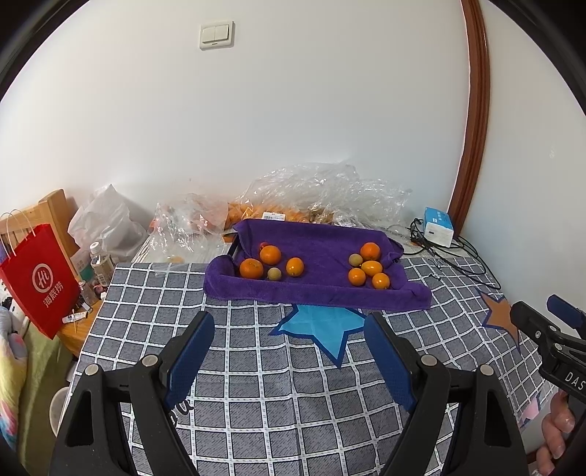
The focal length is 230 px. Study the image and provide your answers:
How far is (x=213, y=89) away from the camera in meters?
0.437

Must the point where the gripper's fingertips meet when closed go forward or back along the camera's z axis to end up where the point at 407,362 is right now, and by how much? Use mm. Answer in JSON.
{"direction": "back", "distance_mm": 60}

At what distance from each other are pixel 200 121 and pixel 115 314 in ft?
1.629

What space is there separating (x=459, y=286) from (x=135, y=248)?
0.850 meters

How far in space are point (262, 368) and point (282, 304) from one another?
0.379 feet

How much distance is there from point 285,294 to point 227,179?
1.293 ft

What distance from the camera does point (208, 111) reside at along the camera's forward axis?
1.545ft

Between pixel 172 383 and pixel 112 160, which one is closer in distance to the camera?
pixel 172 383

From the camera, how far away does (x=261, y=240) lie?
49.4 centimetres

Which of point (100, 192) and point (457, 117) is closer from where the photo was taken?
point (100, 192)

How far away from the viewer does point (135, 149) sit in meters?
0.497

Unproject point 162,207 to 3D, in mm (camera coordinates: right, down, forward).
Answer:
(-294, -109, 456)

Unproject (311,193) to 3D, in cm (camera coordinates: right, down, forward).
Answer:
(5.8, -15.8, 57.0)

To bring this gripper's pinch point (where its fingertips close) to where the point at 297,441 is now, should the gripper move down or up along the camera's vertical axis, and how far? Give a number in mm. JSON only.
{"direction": "down", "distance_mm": 168}

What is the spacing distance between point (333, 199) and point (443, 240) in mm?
338

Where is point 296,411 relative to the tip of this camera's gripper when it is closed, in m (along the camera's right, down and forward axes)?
(0.008, 0.144, 0.081)

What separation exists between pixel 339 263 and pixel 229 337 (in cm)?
25.3

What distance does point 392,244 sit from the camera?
49.3 cm

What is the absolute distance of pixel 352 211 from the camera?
54.4cm

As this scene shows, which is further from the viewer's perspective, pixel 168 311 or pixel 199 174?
pixel 199 174

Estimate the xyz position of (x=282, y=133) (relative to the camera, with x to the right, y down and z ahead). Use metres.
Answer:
(-0.018, -0.311, 0.524)

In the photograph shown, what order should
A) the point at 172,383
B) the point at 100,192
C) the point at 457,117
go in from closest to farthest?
the point at 172,383 → the point at 100,192 → the point at 457,117

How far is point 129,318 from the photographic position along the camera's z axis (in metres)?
0.291

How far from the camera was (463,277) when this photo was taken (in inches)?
16.60

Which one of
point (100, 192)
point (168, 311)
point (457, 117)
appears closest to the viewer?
point (168, 311)

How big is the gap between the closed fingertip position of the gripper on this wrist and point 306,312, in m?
0.222

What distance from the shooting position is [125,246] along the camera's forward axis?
52.3 centimetres
